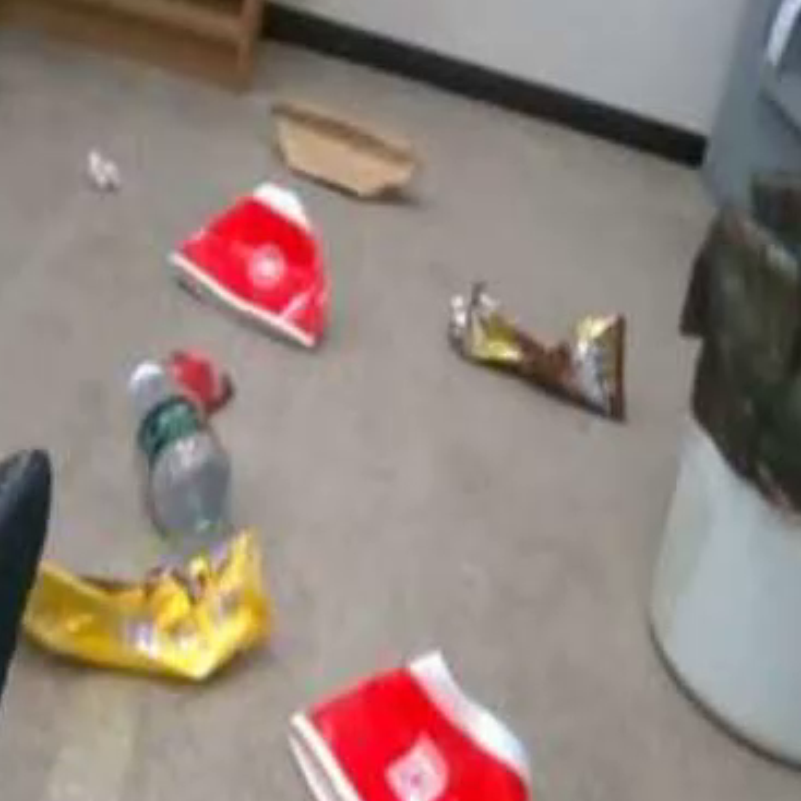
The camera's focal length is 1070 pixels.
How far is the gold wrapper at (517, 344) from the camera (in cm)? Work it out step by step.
Actual size ~ 17.8 cm
Edge pixels: (449, 330), (622, 368)
Size in pixels = sqrt((622 - 449)**2 + (368 - 330)**2) = 177 px
Distance = focal length * actual size / size in pixels = 1070 * 17.8 / 177 = 107.6 cm
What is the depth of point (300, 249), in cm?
105.4
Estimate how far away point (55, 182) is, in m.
1.170
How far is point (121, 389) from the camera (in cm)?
89.3
